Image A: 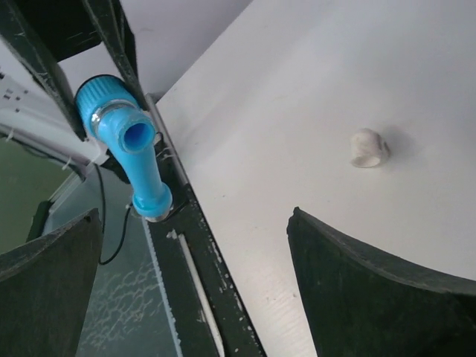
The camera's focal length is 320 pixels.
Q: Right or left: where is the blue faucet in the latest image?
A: Left.
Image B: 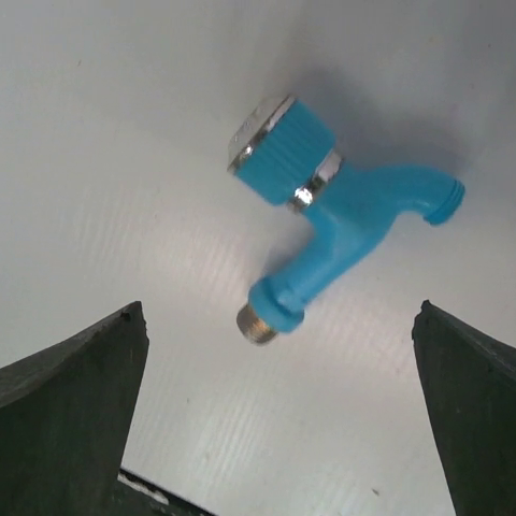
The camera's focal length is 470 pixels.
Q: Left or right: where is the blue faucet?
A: Right.
